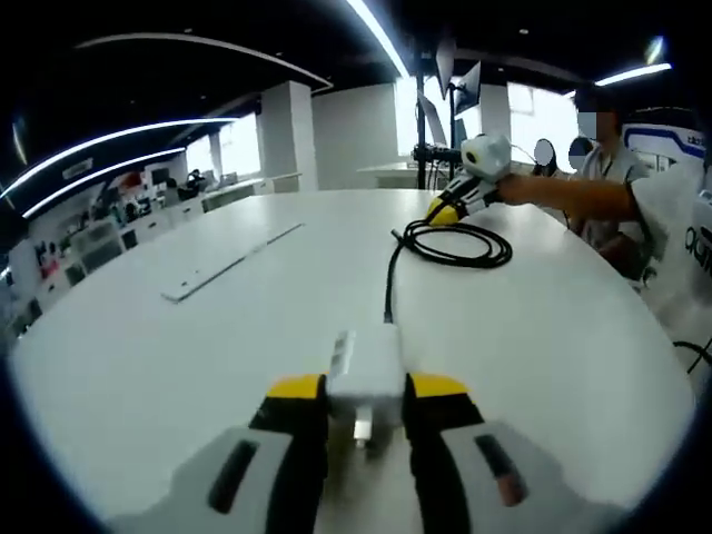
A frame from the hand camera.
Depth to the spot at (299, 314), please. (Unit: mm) 199 millimeters.
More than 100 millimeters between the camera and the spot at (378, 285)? Yes.
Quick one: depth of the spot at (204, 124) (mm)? 4145 millimeters.
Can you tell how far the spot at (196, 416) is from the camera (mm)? 98 millimeters.
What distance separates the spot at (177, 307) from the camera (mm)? 210 millimeters.
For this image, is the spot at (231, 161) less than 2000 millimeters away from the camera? No.
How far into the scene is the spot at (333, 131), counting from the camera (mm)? 4895 millimeters.
